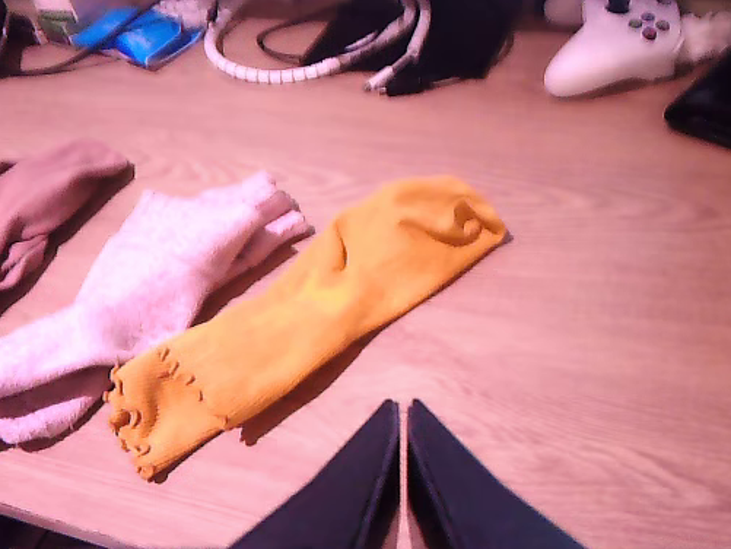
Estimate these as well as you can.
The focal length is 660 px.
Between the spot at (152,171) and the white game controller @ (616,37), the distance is 38.1 centimeters.
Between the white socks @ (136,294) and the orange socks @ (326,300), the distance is 11.7 centimeters.
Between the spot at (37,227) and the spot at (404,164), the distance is 26.8 centimeters.
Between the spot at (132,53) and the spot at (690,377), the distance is 58.9 centimeters.
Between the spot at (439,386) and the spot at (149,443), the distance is 15.6 centimeters.
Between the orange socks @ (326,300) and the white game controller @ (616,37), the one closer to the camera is the orange socks.
